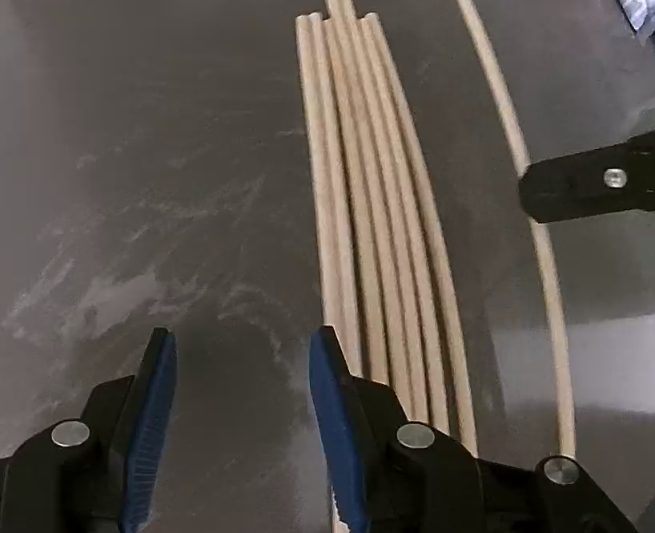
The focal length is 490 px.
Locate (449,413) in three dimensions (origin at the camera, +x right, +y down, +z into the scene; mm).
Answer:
(43, 51, 163)

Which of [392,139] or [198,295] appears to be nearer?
[198,295]

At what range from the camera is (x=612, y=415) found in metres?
0.19

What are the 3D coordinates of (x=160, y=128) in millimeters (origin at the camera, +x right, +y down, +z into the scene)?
(-51, -42, 142)

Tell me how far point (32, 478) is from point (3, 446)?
7.1cm

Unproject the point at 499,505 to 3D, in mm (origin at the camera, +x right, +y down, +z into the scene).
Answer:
(31, 41, 76)

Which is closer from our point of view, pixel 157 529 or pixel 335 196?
pixel 157 529

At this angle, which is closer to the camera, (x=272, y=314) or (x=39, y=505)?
(x=39, y=505)

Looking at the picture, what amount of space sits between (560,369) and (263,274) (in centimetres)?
12.8

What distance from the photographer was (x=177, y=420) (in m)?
0.13

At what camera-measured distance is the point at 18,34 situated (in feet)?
0.42

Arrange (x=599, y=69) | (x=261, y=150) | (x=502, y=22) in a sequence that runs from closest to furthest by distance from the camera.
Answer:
1. (x=261, y=150)
2. (x=502, y=22)
3. (x=599, y=69)

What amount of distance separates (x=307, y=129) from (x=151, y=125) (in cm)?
5.1

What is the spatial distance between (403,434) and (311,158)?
9.8 cm

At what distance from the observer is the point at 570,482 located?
73 mm

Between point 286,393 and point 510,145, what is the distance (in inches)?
5.13

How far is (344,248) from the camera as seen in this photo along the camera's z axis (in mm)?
154

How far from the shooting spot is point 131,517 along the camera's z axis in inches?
2.75

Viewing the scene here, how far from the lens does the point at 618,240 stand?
8.23 inches

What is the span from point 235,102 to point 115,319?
0.08m

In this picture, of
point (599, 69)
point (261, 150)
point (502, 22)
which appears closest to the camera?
point (261, 150)

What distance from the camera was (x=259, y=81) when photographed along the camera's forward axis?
15.6 cm

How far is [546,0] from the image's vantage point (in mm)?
222
